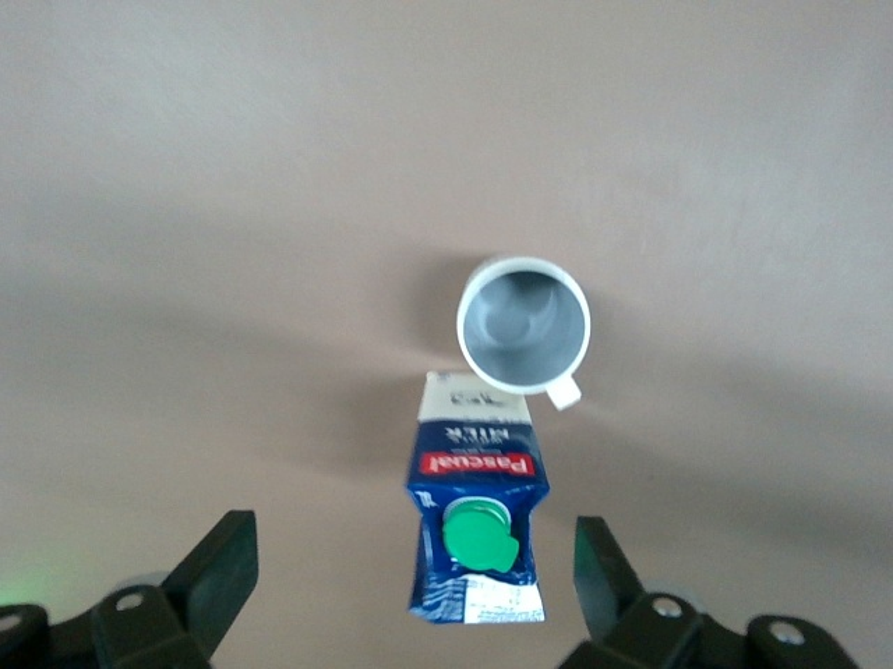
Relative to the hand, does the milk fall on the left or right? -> Right.
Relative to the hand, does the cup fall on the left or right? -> Right.
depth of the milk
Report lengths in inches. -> ~10.0 inches.
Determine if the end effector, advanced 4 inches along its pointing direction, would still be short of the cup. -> Yes.
